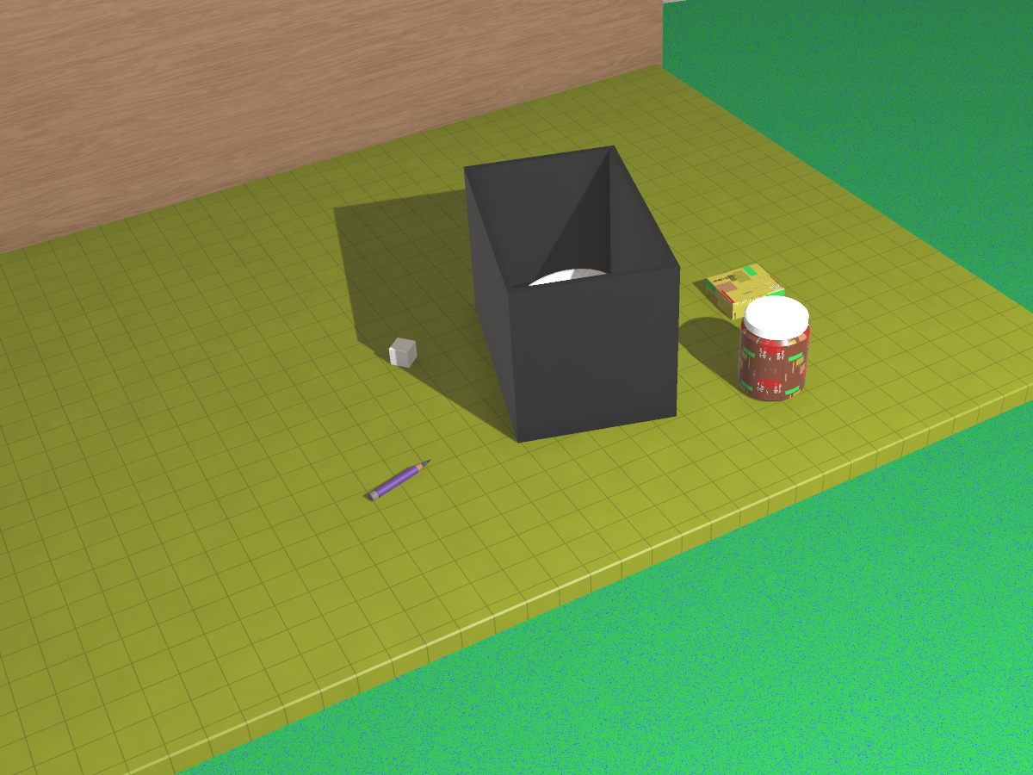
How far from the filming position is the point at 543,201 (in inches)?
71.47

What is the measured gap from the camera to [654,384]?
1.660 metres

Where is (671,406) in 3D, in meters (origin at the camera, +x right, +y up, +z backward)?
(0.191, -0.023, -1.686)

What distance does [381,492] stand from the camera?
160.4 cm

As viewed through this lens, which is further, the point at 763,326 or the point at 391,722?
the point at 391,722

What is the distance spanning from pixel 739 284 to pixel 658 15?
763 millimetres

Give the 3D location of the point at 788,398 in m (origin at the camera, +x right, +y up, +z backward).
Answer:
(0.338, -0.013, -1.704)

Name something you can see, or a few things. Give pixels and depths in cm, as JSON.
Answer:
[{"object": "pen", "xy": [396, 481], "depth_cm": 161.6}, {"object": "box", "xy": [741, 288], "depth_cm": 186.0}]

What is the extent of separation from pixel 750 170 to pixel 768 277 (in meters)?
0.347

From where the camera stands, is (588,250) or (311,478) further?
(588,250)

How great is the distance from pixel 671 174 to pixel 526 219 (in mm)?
427

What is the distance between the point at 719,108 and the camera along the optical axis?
233.6 cm

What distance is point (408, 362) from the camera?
179.7 centimetres

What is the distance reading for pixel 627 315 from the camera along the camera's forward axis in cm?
158.9

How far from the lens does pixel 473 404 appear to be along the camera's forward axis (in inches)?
68.39

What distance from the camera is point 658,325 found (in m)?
1.606

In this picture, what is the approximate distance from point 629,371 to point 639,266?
6.32 inches
